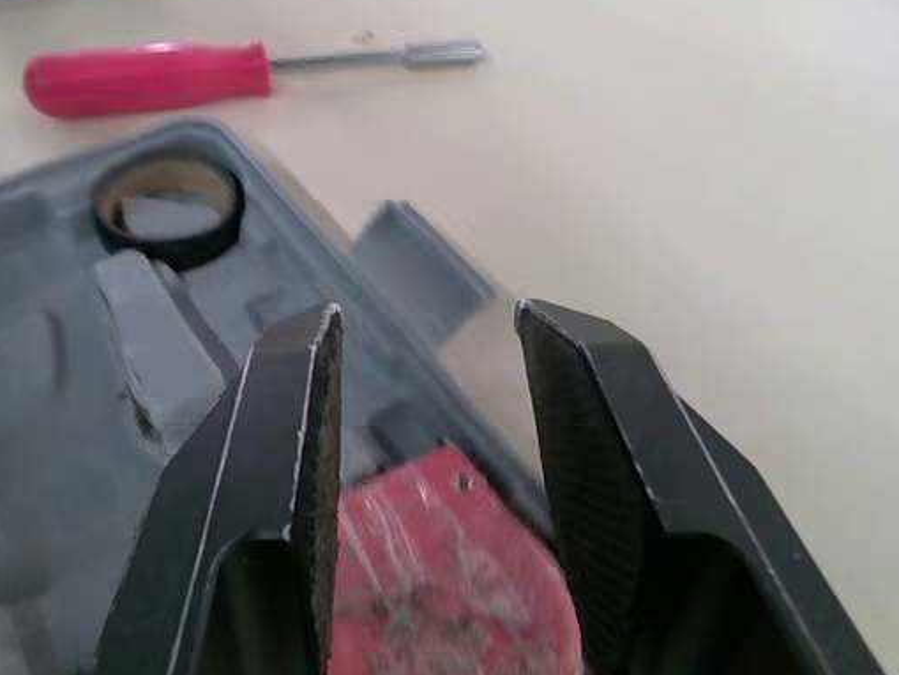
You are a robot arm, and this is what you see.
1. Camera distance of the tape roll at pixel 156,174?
Close to 21 centimetres.
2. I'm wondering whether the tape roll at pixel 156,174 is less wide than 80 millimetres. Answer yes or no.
yes
